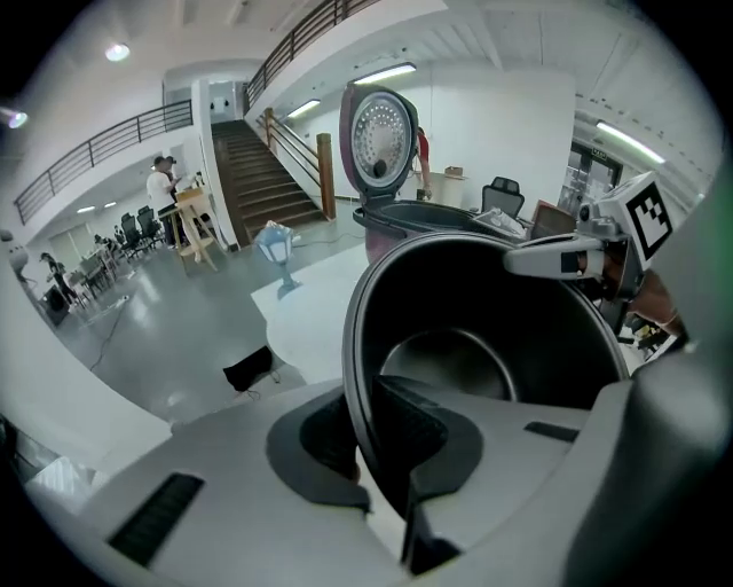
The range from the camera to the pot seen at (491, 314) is 16.7 centimeters.
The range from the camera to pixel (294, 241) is 198.4 centimeters.
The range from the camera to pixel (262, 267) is 157.1 centimeters.
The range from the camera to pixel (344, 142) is 28.0 centimeters.
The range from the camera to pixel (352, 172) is 32.5 centimeters.
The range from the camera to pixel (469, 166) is 193.8 centimeters.
